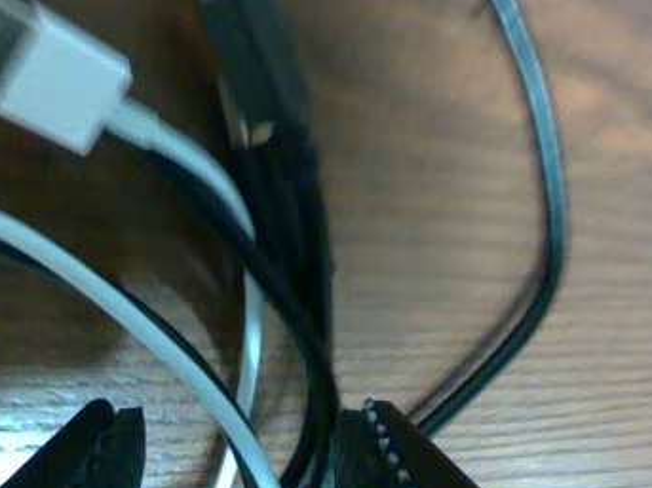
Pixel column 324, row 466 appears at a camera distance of 3 inches.
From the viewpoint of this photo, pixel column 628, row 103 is 6 inches away.
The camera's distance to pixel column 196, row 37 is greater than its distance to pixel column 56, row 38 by 1 inch.
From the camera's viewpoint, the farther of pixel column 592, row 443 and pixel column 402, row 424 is pixel column 592, row 443.
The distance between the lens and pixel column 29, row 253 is 4 inches.
